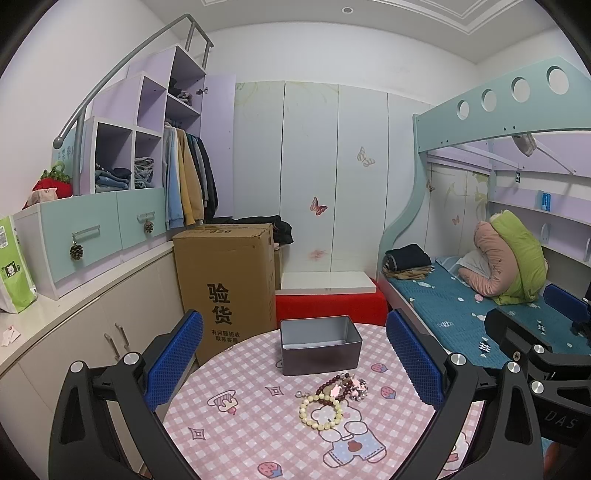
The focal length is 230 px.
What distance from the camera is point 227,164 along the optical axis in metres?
1.52

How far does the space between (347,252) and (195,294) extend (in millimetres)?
1167

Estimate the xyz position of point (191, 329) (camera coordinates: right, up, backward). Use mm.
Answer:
(-51, -40, -97)

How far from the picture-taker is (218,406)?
11.55 inches

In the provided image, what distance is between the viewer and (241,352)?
0.44 m

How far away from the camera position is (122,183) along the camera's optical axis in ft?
2.37

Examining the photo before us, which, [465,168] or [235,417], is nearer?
[235,417]

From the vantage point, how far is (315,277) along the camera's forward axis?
169.6cm

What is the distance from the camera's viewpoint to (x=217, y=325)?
108.3 cm

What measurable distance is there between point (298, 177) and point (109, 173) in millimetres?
1256

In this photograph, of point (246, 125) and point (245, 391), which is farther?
point (246, 125)

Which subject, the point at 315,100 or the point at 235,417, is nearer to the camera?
the point at 235,417

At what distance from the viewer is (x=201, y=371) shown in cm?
36.9

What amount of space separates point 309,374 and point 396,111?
1875mm

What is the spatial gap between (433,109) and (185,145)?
1.63m

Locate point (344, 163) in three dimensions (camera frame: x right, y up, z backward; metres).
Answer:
(0.349, 0.619, -1.588)

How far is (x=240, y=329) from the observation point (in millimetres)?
1086
